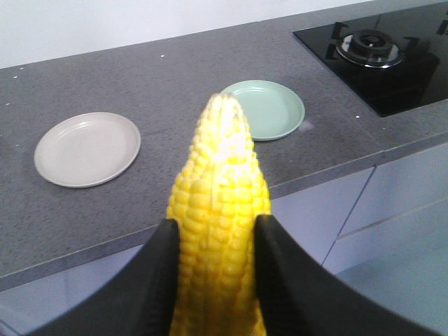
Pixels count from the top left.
If the burner located at 369,48 stays put and the corn cob located at 220,194 is nudged sideways toward it, is the corn cob located at 220,194 nudged left or right?
[A] right
[B] left
Answer: A
Of the burner located at 369,48 or the corn cob located at 220,194, which would a left-moving sweep hit last?
[A] the corn cob
[B] the burner
Answer: A
Compared with panning right, does panning the camera left carry more or less chance of the cream plate located at 89,148 blocking the middle of the view?
[A] more
[B] less
Answer: A
